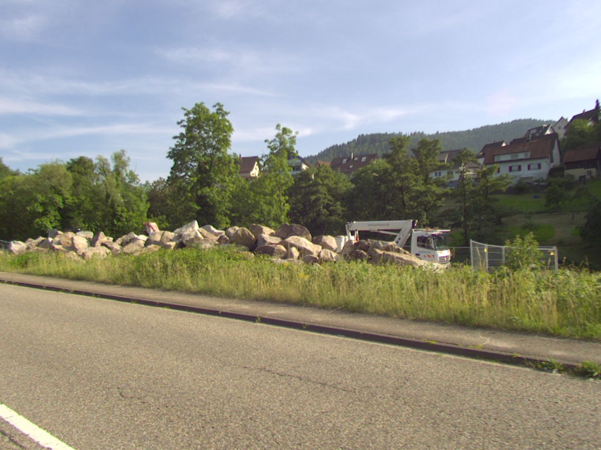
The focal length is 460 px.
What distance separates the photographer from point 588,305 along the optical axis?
22.1ft

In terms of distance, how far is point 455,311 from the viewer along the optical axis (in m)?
7.33

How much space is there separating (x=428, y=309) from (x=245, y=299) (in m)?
4.05

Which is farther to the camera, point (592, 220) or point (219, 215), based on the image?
point (592, 220)

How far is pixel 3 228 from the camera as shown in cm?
5282

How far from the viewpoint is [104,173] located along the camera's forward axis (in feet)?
164

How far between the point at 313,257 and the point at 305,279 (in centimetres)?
489

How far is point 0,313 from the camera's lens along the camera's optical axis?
937 centimetres

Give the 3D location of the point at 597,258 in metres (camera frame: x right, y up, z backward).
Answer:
(42.72, -4.76, -67.74)

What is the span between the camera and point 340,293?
373 inches

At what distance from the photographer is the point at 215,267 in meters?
12.6

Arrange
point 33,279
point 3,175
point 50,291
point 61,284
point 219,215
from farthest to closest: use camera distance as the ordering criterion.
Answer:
1. point 3,175
2. point 219,215
3. point 33,279
4. point 61,284
5. point 50,291

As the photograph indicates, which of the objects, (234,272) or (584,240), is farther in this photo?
(584,240)

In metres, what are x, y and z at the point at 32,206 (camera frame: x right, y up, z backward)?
(-26.74, 1.82, -45.36)

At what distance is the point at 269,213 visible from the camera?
3960 cm

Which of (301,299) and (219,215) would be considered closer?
(301,299)

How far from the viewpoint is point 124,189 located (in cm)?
5533

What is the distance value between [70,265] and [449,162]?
67601mm

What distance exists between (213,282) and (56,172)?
137 feet

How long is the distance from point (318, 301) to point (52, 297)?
7.58 meters

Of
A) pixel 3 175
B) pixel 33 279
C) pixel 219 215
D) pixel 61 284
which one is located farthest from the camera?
pixel 3 175

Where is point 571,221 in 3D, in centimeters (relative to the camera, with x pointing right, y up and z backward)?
(4649, 66, -8076)

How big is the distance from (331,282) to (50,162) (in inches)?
1804
